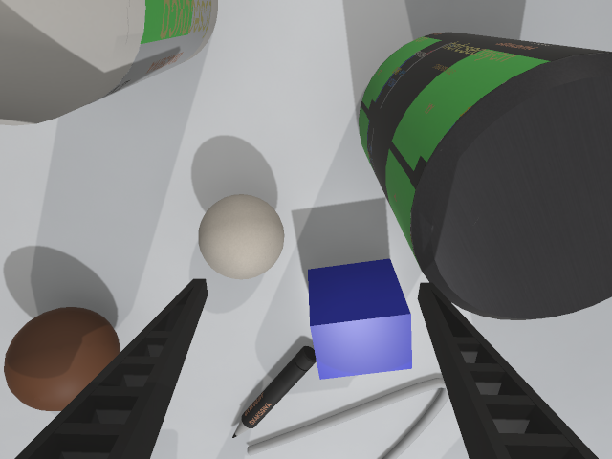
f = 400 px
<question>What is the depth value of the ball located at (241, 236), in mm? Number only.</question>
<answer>180</answer>
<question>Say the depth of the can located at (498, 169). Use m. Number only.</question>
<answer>0.092</answer>
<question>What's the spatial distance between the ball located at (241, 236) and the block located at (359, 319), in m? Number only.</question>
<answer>0.070</answer>
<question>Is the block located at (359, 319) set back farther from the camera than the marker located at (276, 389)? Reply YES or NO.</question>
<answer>NO</answer>
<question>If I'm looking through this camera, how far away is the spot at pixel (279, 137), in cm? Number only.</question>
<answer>19.9</answer>
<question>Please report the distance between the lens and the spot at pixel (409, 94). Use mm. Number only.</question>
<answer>128</answer>
